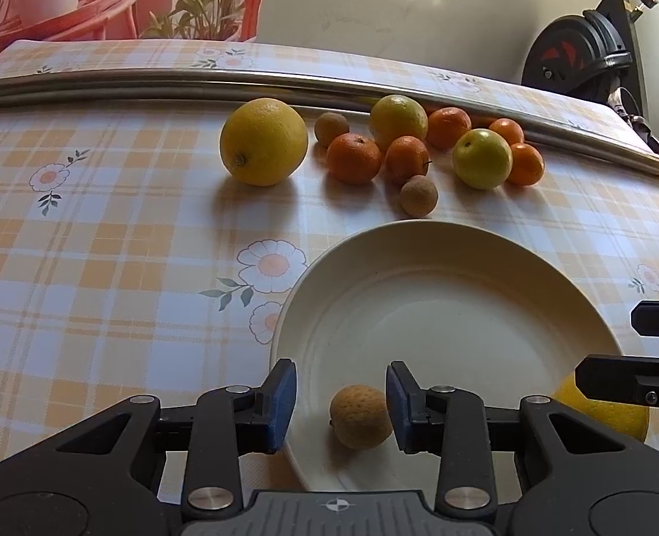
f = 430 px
> From where the camera stands, is point <472, 31> or point <364, 153> closer?
Between point <472, 31> and point <364, 153>, the one that comes first in depth is point <364, 153>.
> From where the camera stands, is point <214, 263> or point <631, 185> closer?
Between point <214, 263> and point <631, 185>, the one that comes first in depth is point <214, 263>.
> From where the camera stands, is point <267, 80> or point <261, 7> closer?
Between point <267, 80> and point <261, 7>, the one that comes first in depth is point <267, 80>.
